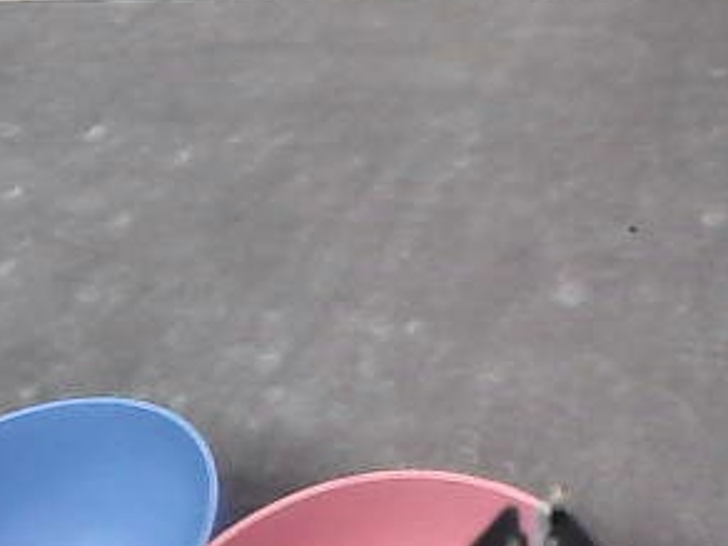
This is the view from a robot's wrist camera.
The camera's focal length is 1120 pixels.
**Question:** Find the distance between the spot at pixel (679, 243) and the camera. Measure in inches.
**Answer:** Depth: 21.0 inches.

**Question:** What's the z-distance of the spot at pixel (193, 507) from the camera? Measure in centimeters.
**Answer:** Estimated at 40.5 centimeters.

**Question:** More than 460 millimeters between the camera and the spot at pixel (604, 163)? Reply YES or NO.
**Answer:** YES

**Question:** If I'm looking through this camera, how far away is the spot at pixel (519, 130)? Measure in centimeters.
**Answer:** Estimated at 64.4 centimeters.

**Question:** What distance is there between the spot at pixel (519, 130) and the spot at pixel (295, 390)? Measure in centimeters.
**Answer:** Estimated: 22.3 centimeters.

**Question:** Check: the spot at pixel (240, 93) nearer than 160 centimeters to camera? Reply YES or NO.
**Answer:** YES

